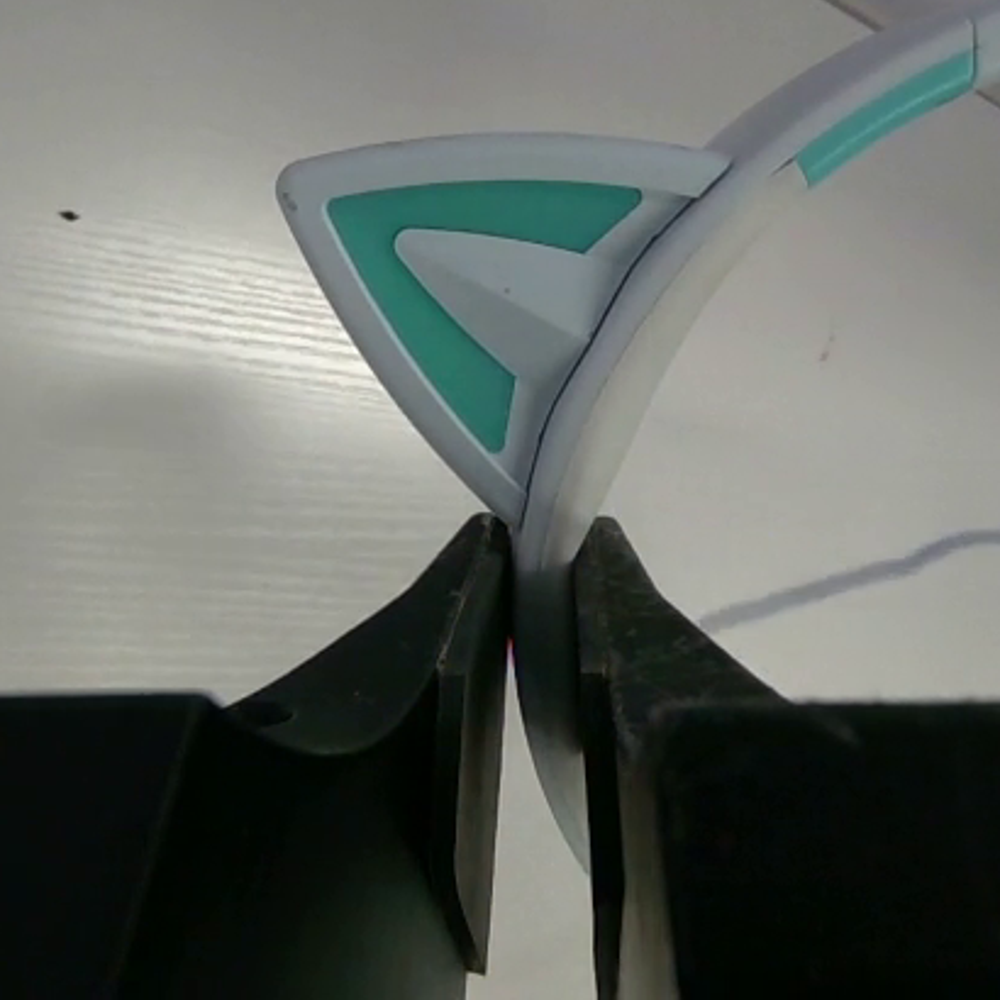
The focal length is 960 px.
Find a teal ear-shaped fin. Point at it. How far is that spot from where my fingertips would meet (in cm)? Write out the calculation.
Where the fingertips would meet: at (542, 532), depth ≈ 14.9 cm
Teal ear-shaped fin: at (467, 257), depth ≈ 11.2 cm
Forward = object depth - fingertip depth = 11.2 - 14.9 = -3.7 cm
Right of the fingertips ≈ -0.7 cm
Down from the fingertips ≈ -3.6 cm
Total distance = √(forward² + right² + down²) = √((-3.7)² + (-0.7)² + (-3.6)²) = 5.2 cm
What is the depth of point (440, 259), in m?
0.112
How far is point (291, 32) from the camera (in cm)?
33.4
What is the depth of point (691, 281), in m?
0.112
